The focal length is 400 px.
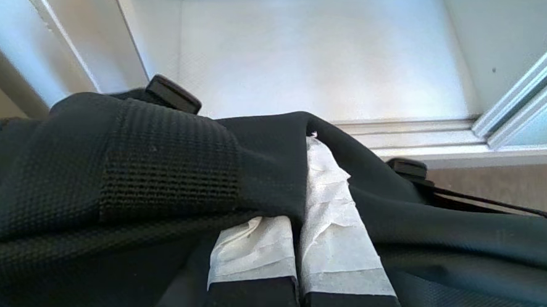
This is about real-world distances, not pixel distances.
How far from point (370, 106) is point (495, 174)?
0.359m

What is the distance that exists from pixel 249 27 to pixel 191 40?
0.168 meters

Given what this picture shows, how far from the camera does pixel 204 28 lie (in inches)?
45.02

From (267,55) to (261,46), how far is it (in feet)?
0.114

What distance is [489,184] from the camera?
3.379 ft

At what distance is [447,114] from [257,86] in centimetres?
48.9

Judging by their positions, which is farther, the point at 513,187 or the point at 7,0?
the point at 513,187

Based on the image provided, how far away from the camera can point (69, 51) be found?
0.506 m

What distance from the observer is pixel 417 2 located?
47.69 inches

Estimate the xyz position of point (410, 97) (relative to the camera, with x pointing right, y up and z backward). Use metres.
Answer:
(0.352, 0.145, -1.061)

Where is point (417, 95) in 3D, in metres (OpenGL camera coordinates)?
(0.372, 0.150, -1.064)

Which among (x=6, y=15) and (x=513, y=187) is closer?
(x=6, y=15)

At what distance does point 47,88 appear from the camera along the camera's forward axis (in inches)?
21.90

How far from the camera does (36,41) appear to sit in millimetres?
481

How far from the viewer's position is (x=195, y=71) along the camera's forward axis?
3.537 feet

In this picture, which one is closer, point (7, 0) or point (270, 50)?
point (7, 0)

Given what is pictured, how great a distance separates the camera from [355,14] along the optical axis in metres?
1.183

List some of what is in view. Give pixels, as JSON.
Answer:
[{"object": "black fabric bag", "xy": [37, 180]}]
